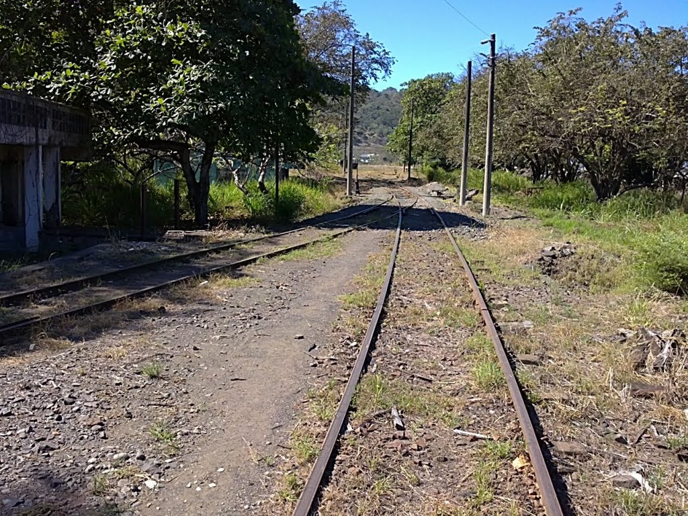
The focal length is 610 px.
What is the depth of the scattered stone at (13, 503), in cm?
360.2
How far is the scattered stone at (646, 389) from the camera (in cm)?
552.0
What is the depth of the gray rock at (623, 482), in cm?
396.5
